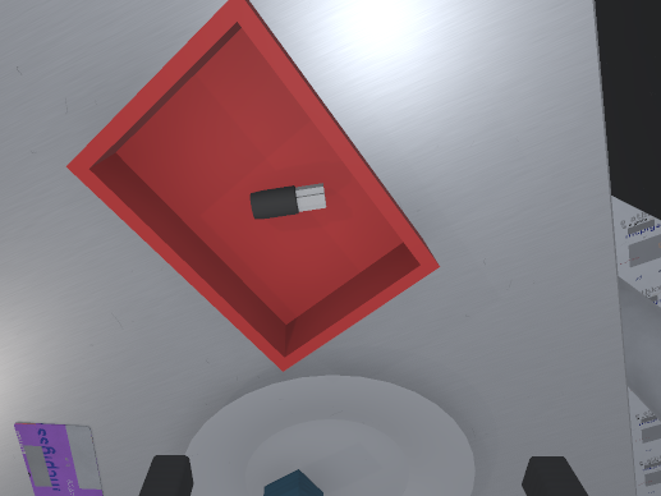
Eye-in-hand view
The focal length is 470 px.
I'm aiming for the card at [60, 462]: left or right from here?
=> left
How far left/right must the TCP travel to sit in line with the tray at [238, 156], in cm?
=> left: 4.9
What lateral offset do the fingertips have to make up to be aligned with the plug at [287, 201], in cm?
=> left: 2.4
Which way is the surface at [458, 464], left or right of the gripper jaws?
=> right
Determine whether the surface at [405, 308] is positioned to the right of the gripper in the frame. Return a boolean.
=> true
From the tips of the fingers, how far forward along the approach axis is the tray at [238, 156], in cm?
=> 17.7
